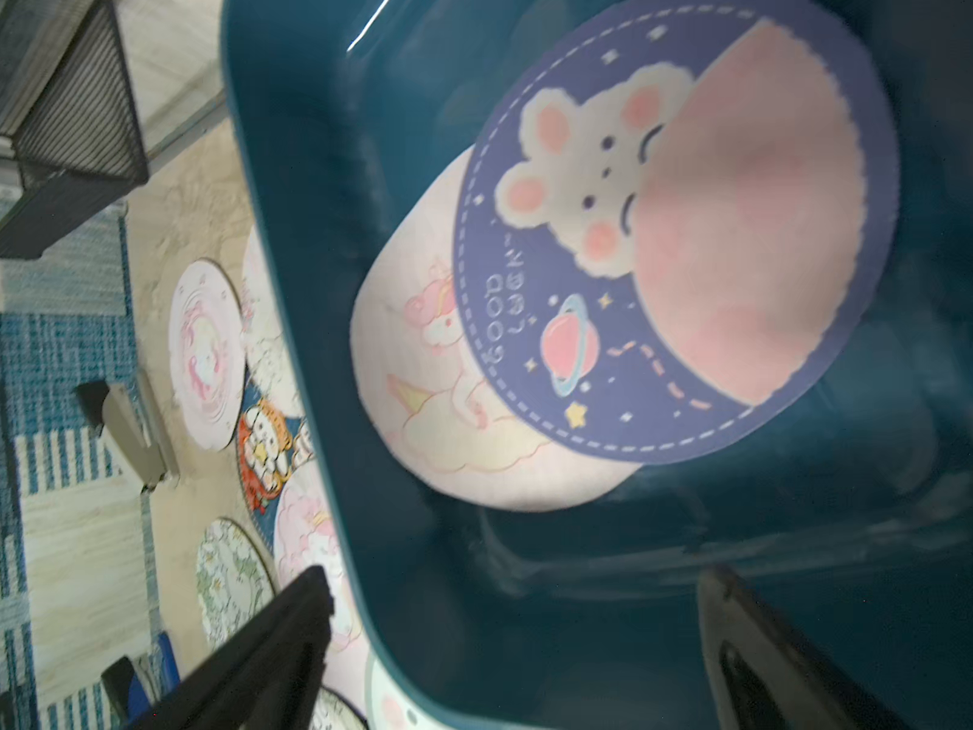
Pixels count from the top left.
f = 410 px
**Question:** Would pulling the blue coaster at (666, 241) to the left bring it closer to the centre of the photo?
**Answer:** yes

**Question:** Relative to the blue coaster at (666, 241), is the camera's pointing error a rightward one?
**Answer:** no

